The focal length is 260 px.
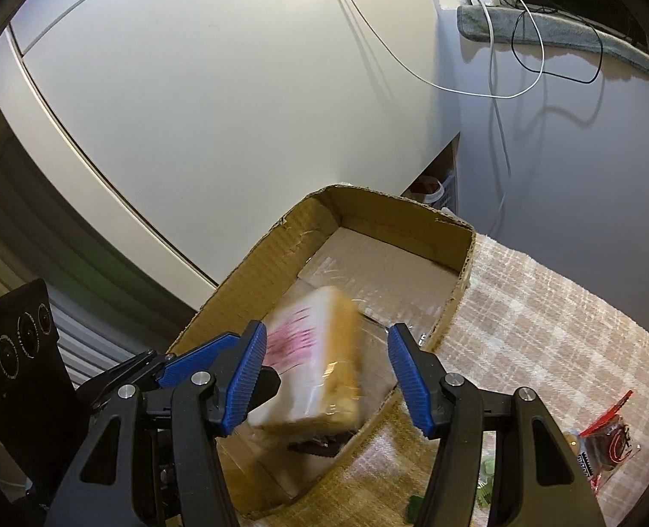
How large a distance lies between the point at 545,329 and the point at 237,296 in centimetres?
28.3

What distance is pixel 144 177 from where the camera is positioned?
0.210 metres

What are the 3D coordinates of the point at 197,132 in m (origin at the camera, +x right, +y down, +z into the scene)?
(-0.129, -0.133, 0.224)

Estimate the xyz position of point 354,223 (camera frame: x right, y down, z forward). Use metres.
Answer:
(0.032, -0.044, 0.283)

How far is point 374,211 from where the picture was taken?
0.803 ft

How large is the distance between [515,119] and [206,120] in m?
0.594

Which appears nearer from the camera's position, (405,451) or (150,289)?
(405,451)

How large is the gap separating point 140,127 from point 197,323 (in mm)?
202

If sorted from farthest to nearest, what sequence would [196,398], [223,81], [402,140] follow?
[402,140] > [223,81] > [196,398]

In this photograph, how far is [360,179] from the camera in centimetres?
40.5

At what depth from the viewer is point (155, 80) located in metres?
0.169

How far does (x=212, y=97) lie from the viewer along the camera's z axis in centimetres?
21.3

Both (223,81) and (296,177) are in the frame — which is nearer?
(223,81)

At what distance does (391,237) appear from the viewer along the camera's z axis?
10.00 inches

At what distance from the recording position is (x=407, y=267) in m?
0.240

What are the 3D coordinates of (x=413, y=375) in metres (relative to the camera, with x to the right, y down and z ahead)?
(0.030, 0.038, 0.079)

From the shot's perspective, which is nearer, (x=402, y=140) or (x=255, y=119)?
(x=255, y=119)

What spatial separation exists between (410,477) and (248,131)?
0.358 meters

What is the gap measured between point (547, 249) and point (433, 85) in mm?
549

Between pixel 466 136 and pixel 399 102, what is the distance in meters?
0.294

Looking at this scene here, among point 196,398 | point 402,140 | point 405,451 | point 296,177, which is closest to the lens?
point 196,398

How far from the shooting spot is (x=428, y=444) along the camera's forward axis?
0.491ft

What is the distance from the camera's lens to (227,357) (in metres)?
0.088
